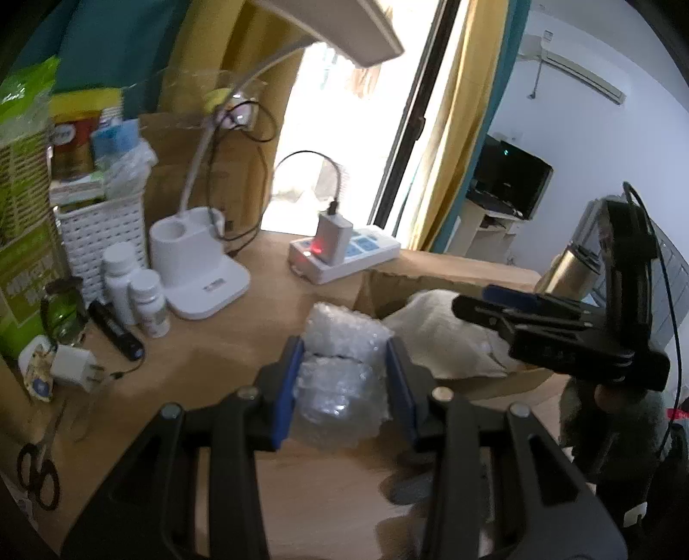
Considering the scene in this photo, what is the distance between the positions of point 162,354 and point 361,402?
19.6cm

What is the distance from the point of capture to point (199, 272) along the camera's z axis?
261 mm

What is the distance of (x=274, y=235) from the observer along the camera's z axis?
1.348 ft

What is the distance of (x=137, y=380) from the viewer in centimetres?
16.3

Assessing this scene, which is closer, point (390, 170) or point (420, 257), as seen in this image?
point (420, 257)

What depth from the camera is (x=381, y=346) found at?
11.7cm

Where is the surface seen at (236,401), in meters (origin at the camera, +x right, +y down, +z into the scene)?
(-0.033, 0.039, 0.072)

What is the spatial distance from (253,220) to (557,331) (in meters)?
0.421

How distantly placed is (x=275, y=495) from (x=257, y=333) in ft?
0.516

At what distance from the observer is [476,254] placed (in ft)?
5.013

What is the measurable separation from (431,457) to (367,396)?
13.1 cm

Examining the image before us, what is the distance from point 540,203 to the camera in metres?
1.569

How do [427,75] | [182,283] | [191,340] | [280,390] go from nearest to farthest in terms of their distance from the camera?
[280,390]
[191,340]
[182,283]
[427,75]

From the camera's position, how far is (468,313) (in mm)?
172

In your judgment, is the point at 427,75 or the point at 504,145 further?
the point at 504,145

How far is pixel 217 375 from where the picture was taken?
0.200m

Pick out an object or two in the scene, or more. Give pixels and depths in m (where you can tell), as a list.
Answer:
- power strip (345,254): 0.339 m
- white desk lamp (203,267): 0.263 m
- charger plug (73,362)
- cardboard box (423,285)
- white basket (103,233)

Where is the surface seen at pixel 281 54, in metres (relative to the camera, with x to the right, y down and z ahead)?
(-0.042, -0.156, 0.131)
